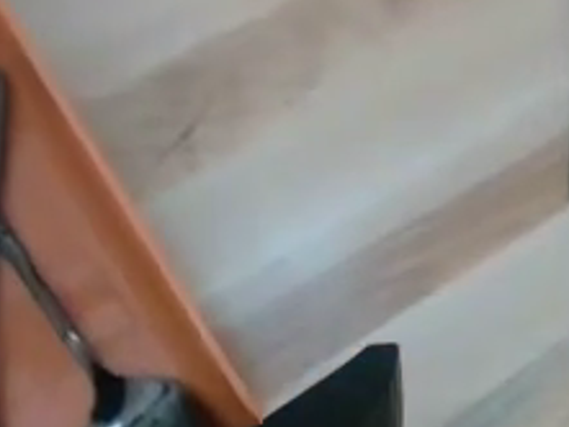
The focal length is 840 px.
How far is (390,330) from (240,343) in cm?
5.5

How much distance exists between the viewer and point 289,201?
0.33 metres

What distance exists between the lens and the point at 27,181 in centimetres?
33.2

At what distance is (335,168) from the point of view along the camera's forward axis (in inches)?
13.07

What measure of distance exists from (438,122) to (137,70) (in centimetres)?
11.8

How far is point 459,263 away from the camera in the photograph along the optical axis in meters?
0.32

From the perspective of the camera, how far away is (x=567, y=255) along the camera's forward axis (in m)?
0.32

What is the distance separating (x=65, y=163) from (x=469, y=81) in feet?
0.52

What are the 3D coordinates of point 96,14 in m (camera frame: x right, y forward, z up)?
(-0.070, 0.350, 0.077)

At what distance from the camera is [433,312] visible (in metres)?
0.32

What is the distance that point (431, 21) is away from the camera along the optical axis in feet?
1.13

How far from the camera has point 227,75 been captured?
0.34m

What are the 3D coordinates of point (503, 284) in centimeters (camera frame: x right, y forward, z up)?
(8.6, 31.9, -2.8)

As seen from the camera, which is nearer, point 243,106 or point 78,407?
point 78,407

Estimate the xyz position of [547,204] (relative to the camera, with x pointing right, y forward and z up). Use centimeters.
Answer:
(10.6, 32.5, 0.4)

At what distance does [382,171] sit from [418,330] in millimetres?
65

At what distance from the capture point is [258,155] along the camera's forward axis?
0.34 m

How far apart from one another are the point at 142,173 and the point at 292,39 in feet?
0.26

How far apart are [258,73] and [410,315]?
11.3 centimetres
